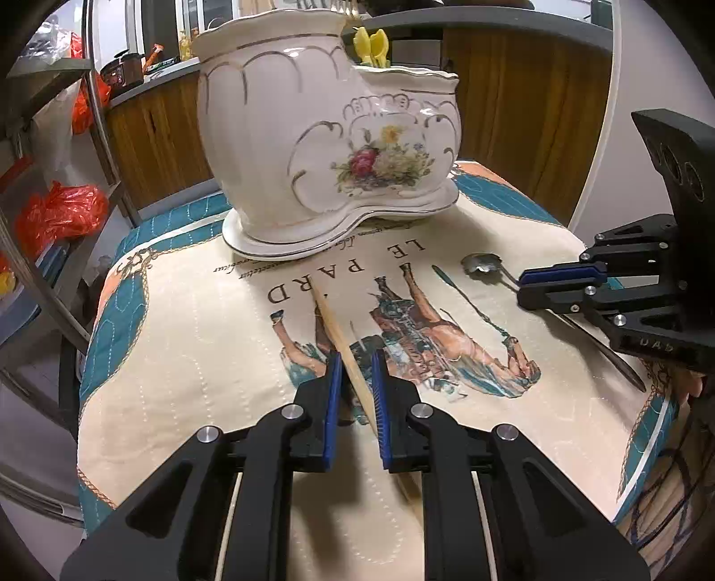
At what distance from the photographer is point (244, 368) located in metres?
0.128

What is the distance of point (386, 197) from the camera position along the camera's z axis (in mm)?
178

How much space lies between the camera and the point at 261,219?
150 mm

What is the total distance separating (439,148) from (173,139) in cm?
153.4

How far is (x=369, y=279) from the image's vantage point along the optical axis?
168 millimetres

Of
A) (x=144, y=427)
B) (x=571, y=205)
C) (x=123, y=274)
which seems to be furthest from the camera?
(x=571, y=205)

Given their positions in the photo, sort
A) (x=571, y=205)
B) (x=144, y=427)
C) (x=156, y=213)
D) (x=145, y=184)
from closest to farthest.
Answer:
(x=144, y=427) < (x=571, y=205) < (x=145, y=184) < (x=156, y=213)

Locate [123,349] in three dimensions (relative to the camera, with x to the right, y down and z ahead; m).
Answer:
(-0.152, 0.037, 0.131)

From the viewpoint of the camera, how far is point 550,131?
32.9 centimetres

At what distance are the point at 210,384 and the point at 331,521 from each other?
8.7 centimetres

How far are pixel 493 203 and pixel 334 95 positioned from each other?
195mm

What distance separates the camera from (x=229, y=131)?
102 millimetres

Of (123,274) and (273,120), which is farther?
(123,274)

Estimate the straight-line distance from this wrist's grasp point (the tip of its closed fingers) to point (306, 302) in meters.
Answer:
0.048

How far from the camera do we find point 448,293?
0.159m

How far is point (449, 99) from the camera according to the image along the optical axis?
13.4cm

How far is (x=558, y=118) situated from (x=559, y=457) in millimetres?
503

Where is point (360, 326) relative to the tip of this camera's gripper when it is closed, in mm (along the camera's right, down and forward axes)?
(4, -17, 14)

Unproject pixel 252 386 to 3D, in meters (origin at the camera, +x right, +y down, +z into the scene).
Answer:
(-0.049, 0.045, 0.121)

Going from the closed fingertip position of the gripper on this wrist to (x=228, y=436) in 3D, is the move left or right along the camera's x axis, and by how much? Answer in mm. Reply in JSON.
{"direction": "left", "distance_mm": 37}

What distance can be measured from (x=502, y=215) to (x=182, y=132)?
5.059 feet

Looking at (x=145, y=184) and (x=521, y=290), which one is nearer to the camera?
(x=521, y=290)

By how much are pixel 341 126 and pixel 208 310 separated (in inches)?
5.11

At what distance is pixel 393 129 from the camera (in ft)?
0.446

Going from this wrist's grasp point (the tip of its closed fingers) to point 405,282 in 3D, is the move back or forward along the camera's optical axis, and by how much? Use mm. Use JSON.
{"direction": "forward", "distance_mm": 36}

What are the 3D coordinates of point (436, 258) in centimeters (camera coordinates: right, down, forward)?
(5.6, -2.4, 18.1)

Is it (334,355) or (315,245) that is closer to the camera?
(334,355)
